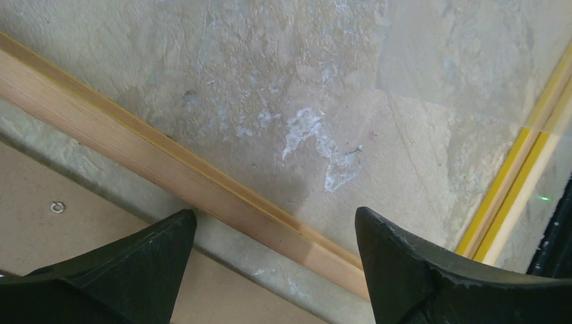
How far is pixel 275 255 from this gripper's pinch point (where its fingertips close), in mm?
39

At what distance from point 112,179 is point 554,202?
383 mm

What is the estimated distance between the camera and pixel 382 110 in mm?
192

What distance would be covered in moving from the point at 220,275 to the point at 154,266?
65 mm

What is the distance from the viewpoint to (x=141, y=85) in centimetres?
13.6

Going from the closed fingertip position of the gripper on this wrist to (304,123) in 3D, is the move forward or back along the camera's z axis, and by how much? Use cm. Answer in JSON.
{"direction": "forward", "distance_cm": 2.3}

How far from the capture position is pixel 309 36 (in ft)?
0.543

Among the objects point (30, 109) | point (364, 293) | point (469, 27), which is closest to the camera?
point (30, 109)

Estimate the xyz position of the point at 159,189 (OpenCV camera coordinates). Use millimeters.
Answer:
(-66, 12, 145)

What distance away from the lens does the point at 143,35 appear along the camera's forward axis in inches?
5.26

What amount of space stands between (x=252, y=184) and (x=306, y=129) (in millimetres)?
45

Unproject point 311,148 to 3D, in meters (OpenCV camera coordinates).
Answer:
(0.013, -0.010, 0.175)

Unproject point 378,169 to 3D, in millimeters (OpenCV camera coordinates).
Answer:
(60, 3, 197)

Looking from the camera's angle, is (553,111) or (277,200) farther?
(553,111)

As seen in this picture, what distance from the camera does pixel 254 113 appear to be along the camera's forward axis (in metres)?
0.158

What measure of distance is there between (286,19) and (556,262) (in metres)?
0.350

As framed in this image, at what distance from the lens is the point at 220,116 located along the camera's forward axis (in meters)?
0.152

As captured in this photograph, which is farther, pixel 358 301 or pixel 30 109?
pixel 358 301

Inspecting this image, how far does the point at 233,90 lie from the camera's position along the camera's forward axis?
15.3 centimetres

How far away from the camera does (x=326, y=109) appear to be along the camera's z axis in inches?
6.91

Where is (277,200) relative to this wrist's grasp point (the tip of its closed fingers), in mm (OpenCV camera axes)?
(0, -4, 22)

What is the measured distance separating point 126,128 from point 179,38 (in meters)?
0.051

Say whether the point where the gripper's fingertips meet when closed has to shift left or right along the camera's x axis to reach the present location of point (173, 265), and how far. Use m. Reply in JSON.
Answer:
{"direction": "left", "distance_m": 0.041}

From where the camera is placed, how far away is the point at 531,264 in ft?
0.939

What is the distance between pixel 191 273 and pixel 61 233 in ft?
0.206

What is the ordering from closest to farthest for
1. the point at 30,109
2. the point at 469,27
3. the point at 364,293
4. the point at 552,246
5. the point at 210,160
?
the point at 30,109, the point at 210,160, the point at 364,293, the point at 469,27, the point at 552,246

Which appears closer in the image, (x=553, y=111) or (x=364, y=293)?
(x=364, y=293)
